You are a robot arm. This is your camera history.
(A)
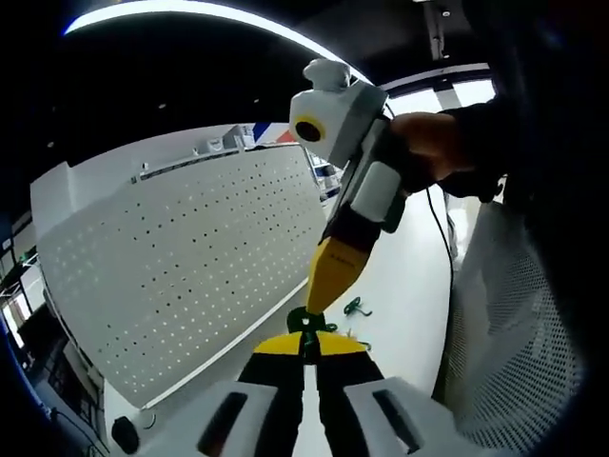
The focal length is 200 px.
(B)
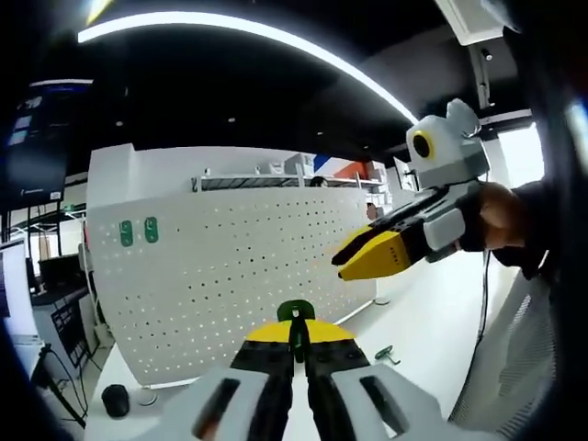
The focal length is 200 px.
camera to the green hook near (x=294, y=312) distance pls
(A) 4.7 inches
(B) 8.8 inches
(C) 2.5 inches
A

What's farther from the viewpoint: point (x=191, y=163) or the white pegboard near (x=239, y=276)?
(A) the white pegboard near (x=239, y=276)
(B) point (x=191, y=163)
B

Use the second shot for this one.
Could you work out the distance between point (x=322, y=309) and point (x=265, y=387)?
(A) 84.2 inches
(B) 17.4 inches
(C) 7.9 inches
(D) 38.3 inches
B

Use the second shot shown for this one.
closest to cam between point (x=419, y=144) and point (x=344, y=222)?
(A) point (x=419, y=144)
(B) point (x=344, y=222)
A

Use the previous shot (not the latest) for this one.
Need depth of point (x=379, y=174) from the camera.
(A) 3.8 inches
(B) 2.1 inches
A

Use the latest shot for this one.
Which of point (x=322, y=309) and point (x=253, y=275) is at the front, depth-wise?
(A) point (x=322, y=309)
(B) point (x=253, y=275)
B

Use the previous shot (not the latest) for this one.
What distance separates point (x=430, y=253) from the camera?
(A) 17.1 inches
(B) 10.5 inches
A

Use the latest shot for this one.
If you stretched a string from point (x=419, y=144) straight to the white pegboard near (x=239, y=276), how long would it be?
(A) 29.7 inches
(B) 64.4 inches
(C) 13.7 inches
C

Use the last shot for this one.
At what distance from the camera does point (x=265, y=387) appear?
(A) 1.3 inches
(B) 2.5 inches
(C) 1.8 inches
C

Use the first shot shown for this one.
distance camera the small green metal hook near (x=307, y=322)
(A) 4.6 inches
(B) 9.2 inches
A

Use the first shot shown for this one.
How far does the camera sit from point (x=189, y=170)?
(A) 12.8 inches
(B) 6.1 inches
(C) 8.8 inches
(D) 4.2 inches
A

